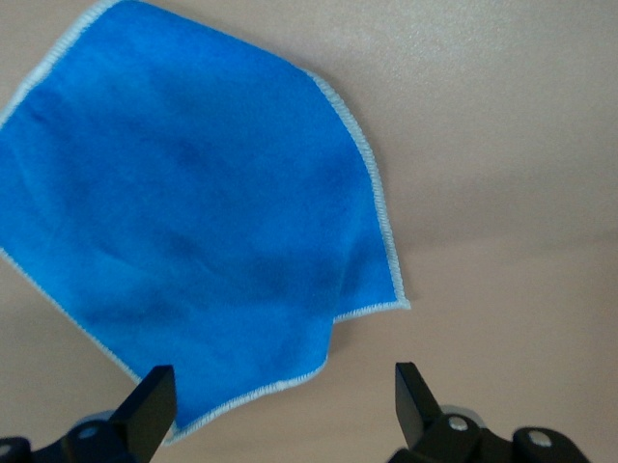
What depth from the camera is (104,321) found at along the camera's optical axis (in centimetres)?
26.1

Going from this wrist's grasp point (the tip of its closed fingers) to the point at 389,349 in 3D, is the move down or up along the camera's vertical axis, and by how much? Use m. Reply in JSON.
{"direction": "down", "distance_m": 0.024}

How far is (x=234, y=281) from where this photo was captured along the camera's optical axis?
0.244 m

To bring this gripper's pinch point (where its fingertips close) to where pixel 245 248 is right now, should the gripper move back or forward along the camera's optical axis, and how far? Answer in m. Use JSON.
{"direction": "forward", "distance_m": 0.071}

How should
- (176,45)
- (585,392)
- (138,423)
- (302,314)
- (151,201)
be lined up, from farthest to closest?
(585,392), (302,314), (151,201), (176,45), (138,423)

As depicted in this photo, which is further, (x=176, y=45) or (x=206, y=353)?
(x=206, y=353)

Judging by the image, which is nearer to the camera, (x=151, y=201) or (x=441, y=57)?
(x=441, y=57)

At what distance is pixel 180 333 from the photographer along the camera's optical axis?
26.3 centimetres

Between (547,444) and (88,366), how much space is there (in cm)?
29.9

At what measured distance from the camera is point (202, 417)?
0.953 ft

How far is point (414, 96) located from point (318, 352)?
0.550 feet

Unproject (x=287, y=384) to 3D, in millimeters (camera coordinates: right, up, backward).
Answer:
(-17, -105, -258)

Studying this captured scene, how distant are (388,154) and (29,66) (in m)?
0.199

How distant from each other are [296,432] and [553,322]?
21.0 cm

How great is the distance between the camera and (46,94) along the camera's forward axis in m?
0.200

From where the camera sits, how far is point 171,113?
202 mm

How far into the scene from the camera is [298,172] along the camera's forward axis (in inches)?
8.44

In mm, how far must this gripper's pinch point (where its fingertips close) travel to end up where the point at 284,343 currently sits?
99

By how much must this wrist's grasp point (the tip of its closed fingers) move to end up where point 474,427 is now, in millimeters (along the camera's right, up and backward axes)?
(56, 6, 62)

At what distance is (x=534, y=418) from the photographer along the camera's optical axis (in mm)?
289

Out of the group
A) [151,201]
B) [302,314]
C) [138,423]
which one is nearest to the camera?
[138,423]

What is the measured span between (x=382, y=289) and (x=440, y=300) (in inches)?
1.60

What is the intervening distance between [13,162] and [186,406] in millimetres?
207

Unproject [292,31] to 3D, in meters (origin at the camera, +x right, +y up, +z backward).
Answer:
(-0.010, 0.102, -0.187)

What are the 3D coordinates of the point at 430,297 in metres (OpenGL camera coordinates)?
(0.079, -0.043, -0.248)

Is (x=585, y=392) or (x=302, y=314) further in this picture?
(x=585, y=392)

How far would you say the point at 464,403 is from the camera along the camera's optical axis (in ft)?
0.934
